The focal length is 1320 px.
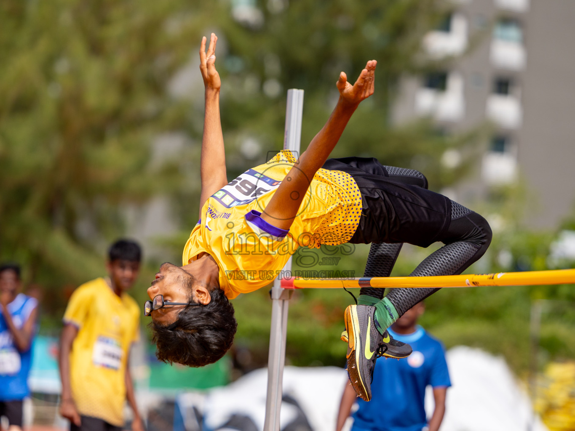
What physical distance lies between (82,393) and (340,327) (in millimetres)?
15132

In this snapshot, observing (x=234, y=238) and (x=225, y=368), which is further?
(x=225, y=368)

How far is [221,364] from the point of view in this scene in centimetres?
2044

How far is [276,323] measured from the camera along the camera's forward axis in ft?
23.4

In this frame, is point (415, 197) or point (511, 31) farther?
point (511, 31)

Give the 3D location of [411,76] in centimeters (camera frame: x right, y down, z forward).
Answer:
(313, -351, 3346)

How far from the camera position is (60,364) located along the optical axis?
874 cm

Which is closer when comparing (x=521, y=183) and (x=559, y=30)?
(x=521, y=183)

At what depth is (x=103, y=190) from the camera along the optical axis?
2430 cm

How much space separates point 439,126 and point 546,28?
7.93 metres

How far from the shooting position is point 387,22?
31.5m

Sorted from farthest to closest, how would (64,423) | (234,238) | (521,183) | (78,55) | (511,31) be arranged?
1. (511,31)
2. (521,183)
3. (78,55)
4. (64,423)
5. (234,238)

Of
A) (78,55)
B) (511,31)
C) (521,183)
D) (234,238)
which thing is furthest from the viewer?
(511,31)

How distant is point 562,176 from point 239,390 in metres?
44.6

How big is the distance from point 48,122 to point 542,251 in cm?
1042

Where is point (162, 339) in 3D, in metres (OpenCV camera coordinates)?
(-0.52, 0.52, 5.51)

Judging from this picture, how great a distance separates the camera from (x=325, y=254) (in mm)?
7351

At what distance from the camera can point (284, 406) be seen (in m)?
13.9

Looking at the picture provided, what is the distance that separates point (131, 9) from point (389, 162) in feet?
26.6

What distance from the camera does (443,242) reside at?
5866 mm

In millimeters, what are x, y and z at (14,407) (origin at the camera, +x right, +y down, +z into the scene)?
(-2119, 1490, 10278)

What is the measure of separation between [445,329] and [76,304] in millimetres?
13696

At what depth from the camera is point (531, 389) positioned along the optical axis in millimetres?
18634
